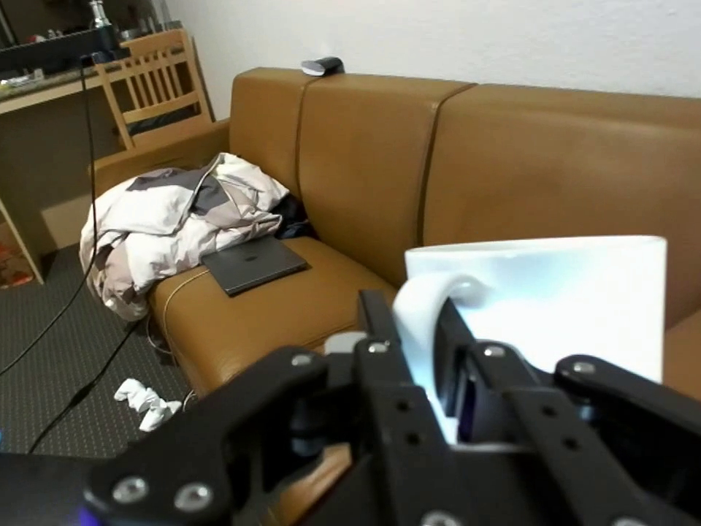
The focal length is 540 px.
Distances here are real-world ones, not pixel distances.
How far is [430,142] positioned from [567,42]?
297 mm

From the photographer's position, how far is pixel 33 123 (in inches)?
102.95

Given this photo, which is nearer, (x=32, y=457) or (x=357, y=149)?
(x=32, y=457)

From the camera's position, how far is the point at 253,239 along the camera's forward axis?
1582 millimetres

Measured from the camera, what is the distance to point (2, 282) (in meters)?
2.82

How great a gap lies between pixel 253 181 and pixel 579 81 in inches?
39.90

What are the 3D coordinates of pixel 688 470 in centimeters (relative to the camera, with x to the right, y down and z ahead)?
(6.3, 3.9, 10.6)

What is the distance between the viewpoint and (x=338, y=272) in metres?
1.39

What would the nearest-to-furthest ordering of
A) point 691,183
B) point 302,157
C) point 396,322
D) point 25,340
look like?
point 396,322 → point 691,183 → point 302,157 → point 25,340

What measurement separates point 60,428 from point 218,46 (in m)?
1.71

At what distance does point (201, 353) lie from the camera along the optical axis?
1.23m

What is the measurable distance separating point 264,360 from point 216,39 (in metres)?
2.55

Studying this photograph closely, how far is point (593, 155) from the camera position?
81.3 cm

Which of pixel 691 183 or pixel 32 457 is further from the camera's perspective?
pixel 691 183

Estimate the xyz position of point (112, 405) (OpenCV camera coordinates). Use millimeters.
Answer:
(-839, 500, 1832)

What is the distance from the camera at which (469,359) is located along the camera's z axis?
133 millimetres

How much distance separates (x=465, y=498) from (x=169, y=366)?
2043 mm

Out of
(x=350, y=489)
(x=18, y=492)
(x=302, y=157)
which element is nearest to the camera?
(x=350, y=489)

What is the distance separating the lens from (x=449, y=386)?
5.76 inches

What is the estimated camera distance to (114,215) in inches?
66.38

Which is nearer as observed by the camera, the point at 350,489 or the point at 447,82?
the point at 350,489

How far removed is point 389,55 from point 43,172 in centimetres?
223.5

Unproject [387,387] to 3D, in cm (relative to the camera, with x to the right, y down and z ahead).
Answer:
(0.7, 2.4, 10.5)
